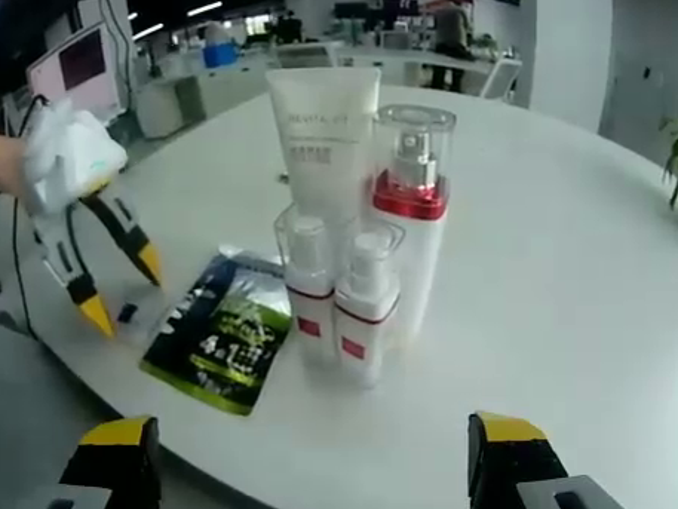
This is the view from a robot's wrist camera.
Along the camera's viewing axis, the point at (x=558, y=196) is 41.4 cm out.
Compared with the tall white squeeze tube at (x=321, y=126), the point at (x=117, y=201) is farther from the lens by 8.1 cm.
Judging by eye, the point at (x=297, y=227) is 15.0 cm from the camera.
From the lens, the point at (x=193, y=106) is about 305.1 cm away.
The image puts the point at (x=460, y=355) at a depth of 22.2 cm.
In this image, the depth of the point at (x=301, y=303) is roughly 17.4 cm.
